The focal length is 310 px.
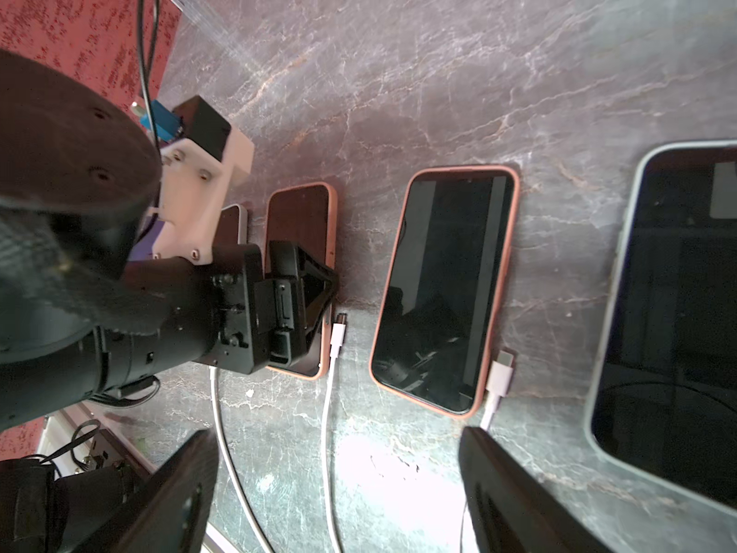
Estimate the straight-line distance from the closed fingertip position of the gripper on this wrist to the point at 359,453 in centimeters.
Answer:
14.5

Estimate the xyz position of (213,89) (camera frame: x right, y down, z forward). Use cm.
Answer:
(-23.5, -26.3, 43.9)

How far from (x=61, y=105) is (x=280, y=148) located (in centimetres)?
26.9

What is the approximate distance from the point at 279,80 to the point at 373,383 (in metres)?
0.343

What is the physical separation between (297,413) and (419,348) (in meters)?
0.119

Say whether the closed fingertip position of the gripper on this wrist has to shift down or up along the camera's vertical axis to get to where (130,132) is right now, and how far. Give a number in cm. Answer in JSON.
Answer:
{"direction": "up", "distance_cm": 9.4}

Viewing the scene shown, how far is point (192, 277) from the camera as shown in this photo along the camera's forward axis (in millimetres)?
163

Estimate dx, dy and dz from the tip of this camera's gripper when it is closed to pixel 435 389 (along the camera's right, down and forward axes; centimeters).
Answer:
(5.1, 1.6, 10.6)

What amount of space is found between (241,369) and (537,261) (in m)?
0.185

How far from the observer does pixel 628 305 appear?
172 millimetres

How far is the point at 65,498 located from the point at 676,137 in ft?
1.745

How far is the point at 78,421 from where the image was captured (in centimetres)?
42.4

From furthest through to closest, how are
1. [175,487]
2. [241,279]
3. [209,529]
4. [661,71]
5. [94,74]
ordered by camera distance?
[94,74]
[209,529]
[661,71]
[241,279]
[175,487]

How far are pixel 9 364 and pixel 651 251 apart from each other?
27.9 centimetres

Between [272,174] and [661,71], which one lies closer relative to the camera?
[661,71]

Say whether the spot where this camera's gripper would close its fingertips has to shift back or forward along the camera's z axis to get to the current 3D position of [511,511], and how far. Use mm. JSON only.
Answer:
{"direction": "back", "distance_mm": 22}

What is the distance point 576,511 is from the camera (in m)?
0.169

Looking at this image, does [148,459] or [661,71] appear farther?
[148,459]

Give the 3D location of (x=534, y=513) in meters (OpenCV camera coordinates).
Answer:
(0.034, 0.046, 0.069)

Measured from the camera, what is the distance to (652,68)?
195 millimetres

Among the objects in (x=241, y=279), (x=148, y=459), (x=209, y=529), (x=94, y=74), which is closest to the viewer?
(x=241, y=279)

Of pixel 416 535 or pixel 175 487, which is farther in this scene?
pixel 416 535

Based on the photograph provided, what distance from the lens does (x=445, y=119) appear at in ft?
0.818

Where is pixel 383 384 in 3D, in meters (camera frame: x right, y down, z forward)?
(0.009, 0.068, 0.216)

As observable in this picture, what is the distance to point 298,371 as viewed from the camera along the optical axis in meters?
0.252

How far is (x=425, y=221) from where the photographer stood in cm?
23.0

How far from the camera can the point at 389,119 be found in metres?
0.274
